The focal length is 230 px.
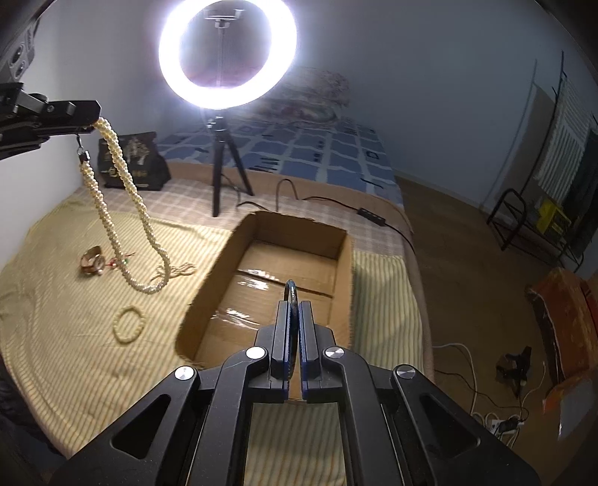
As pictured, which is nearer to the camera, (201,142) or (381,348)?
(381,348)

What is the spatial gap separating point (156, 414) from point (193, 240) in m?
0.374

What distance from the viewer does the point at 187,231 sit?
400mm

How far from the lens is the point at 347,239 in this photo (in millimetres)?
355

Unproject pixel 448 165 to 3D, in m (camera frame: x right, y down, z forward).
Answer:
(1.171, -0.628, 1.376)

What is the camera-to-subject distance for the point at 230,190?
1.733 feet

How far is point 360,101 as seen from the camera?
126.8 centimetres

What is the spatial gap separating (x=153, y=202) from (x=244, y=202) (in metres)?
0.220

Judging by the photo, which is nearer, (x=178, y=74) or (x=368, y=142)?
(x=178, y=74)

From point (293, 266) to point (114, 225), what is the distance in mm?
400

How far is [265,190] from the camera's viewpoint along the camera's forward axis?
21.20 inches

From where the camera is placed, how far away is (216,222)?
433 millimetres

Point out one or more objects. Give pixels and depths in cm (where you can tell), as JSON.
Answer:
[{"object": "open cardboard box", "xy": [261, 269], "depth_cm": 35.6}, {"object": "dangling cream pearl necklace", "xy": [123, 221]}, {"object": "thin dark bangle", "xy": [290, 290]}]

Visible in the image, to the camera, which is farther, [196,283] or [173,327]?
[196,283]

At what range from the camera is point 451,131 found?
1200 millimetres

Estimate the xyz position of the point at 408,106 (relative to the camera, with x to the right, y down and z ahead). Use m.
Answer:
(0.769, -0.954, 1.197)

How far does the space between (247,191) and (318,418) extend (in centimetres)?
47.4

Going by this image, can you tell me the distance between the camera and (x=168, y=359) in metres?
0.238
